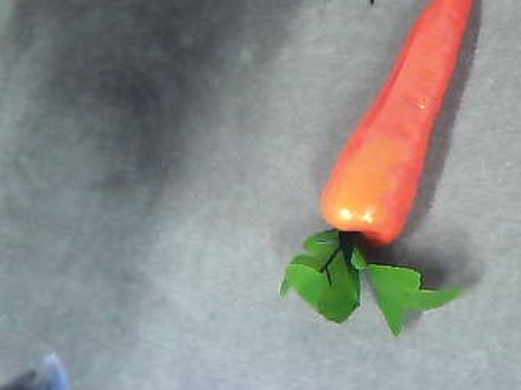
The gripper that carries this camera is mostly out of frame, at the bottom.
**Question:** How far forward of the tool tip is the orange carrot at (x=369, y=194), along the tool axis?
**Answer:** around 7.6 in

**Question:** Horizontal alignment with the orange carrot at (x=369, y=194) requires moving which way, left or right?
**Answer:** right

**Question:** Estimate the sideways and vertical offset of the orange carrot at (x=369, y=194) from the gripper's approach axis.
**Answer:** 1.0 in to the right, 0.9 in down

